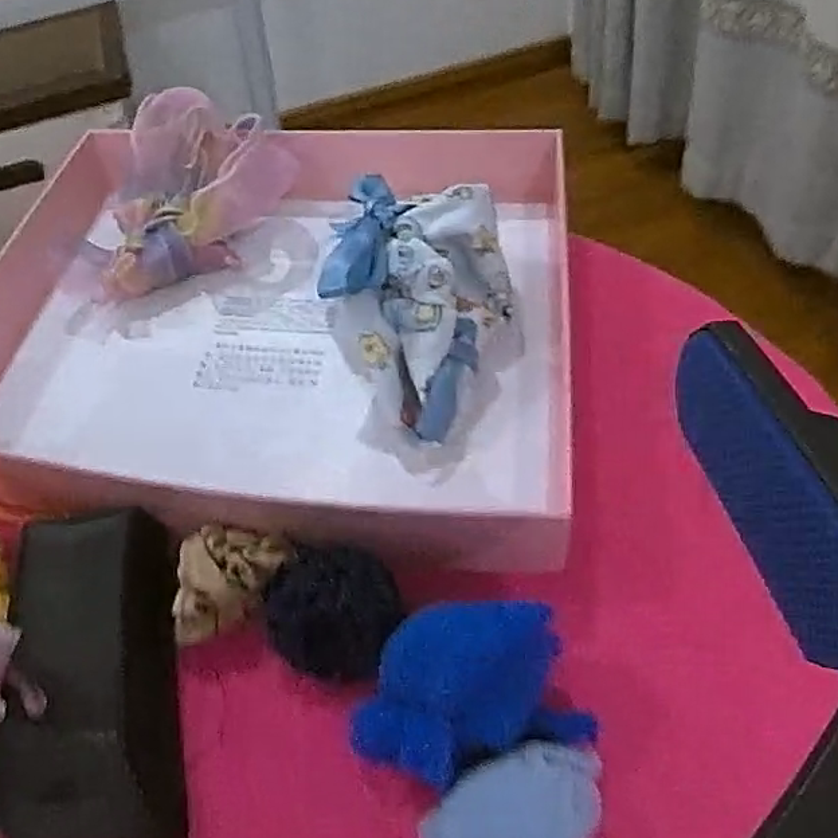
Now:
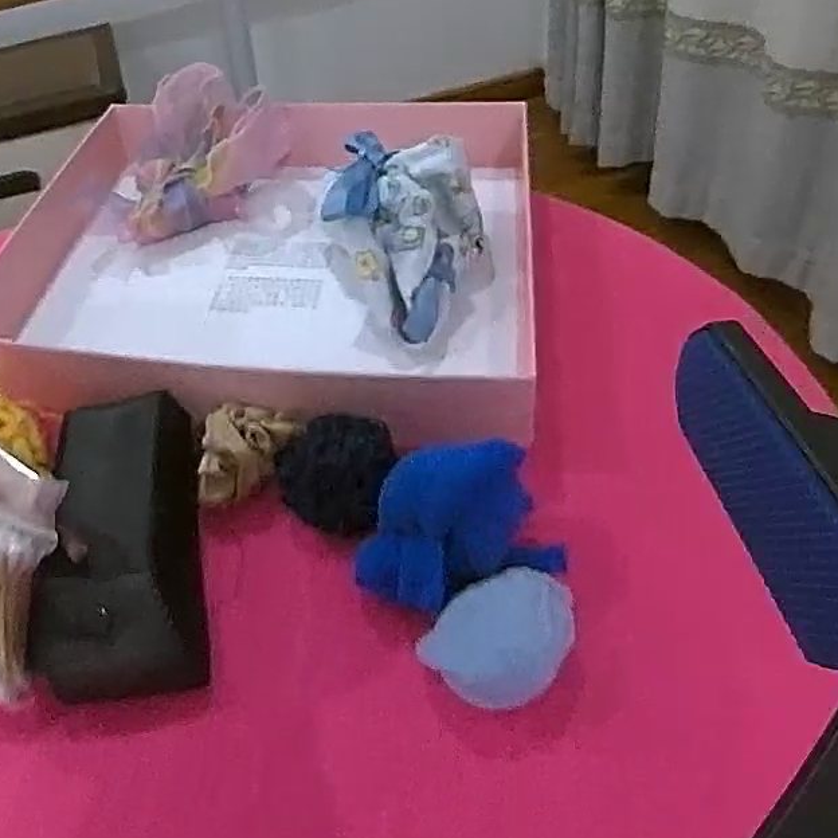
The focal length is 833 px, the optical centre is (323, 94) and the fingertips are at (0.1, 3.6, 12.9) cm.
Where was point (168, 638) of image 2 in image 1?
[138, 805]
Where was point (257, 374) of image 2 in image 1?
[241, 498]
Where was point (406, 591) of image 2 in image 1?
[409, 762]
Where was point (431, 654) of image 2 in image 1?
out of view
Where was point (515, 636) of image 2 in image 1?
[532, 826]
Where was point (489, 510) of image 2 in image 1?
[508, 689]
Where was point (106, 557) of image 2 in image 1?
[68, 711]
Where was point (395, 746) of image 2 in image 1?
out of view
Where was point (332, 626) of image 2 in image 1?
[326, 783]
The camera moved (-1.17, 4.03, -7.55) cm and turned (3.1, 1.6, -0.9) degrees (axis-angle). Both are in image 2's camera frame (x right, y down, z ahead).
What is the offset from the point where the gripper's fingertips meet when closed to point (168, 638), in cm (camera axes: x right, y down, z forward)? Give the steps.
In image 1: (138, 805)
Lens distortion: too large to triangulate
Depth ≈ 24.3 cm
Right of the camera ≈ -5.4 cm
Down from the camera ≈ 19.1 cm
Offset = (right, down, depth) - fingertips = (-5.4, 19.1, 24.3) - (0.1, 3.6, 12.9) = (-5.5, 15.5, 11.4) cm
Between the fingers? no
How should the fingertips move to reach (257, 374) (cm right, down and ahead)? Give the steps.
In image 1: (241, 498)
Lens distortion: too large to triangulate
Depth ≈ 34.1 cm
Right of the camera ≈ -2.8 cm
Down from the camera ≈ 12.0 cm
Offset = (right, down, depth) - fingertips = (-2.8, 12.0, 34.1) - (0.1, 3.6, 12.9) = (-2.9, 8.4, 21.2) cm
Between the fingers? no
